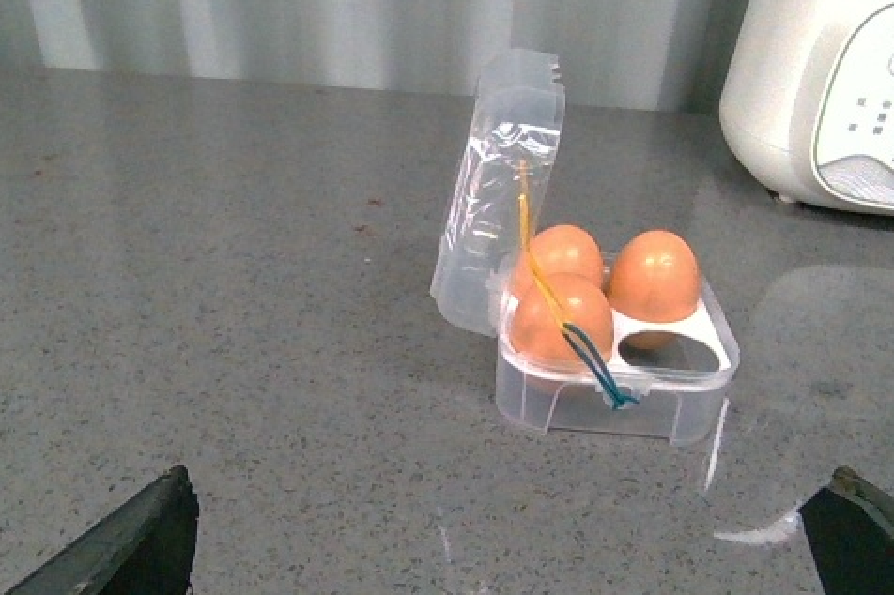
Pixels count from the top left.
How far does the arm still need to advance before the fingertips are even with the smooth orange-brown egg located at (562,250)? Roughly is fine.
23 cm.
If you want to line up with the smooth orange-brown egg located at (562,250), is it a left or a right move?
Right, no doubt.
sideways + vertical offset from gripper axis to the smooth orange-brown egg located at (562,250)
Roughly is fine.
It's 5 cm to the right and 6 cm down.
